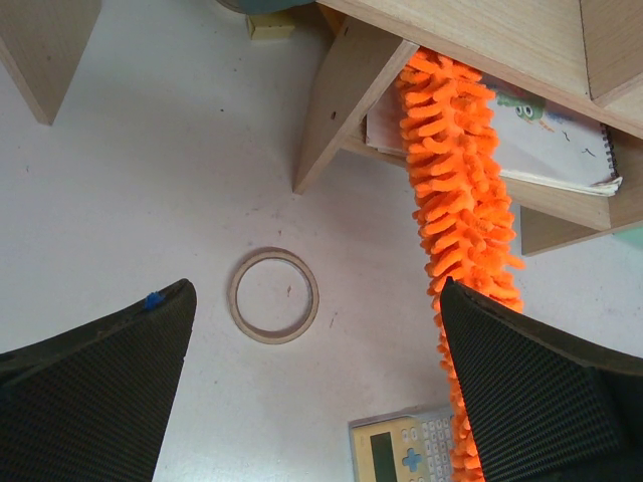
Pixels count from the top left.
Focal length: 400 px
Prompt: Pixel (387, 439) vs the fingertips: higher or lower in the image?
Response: In the image, pixel (387, 439) appears lower than the fingertips.

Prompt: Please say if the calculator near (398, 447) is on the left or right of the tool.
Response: Right, I think.

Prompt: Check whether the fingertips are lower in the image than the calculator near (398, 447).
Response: No.

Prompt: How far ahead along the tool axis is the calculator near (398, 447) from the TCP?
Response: Approximately 0.3 in.

